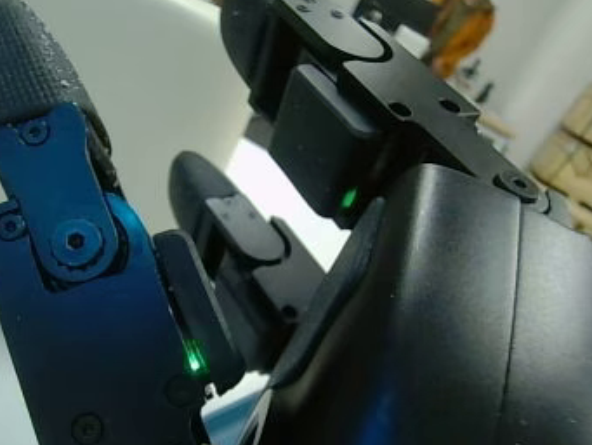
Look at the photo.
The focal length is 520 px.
Of the point at (209, 117) and the point at (23, 179), the camera is farther from the point at (209, 117).
The point at (68, 358) lies at roughly 6.5 cm from the camera.
The photo places the point at (77, 18) at a depth of 19.8 cm.
